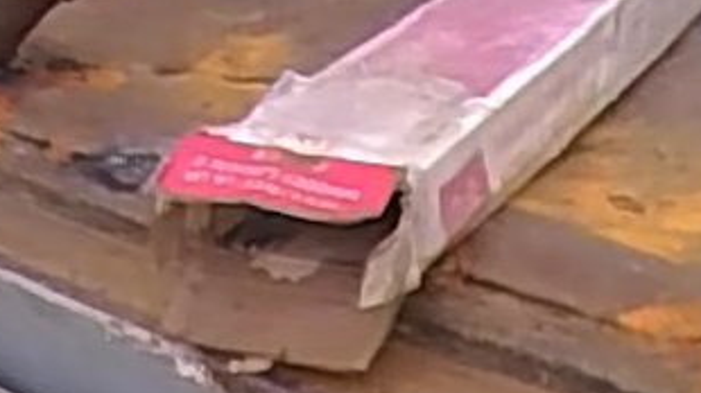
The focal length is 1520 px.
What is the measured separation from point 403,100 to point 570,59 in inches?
3.58

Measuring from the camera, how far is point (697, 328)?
0.448 metres

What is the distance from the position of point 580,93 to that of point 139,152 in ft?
0.563

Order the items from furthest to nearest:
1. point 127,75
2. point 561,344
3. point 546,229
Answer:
point 127,75, point 546,229, point 561,344

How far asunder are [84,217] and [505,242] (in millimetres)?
178

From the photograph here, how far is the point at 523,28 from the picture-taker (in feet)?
1.875

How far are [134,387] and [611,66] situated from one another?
0.227 metres

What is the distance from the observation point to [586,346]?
44.9cm

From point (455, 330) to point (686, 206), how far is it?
0.105 meters

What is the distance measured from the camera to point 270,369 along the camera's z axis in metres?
0.471

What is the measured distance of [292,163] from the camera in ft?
1.525

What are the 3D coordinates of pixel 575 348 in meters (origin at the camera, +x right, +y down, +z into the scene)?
(0.064, 0.044, 0.450)

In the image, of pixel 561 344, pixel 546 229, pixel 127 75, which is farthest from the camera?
pixel 127 75

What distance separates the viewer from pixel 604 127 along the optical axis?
0.604m

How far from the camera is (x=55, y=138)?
626mm

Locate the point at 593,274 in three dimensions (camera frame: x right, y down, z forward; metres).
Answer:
(0.074, 0.023, 0.476)

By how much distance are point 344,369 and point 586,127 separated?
180 mm

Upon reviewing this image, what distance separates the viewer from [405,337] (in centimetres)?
48.5

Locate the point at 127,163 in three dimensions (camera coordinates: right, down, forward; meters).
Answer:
(-0.087, -0.013, 0.595)

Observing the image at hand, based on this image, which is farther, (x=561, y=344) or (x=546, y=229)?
(x=546, y=229)

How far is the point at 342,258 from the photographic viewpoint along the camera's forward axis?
0.480 metres

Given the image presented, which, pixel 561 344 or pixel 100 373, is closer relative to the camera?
pixel 561 344
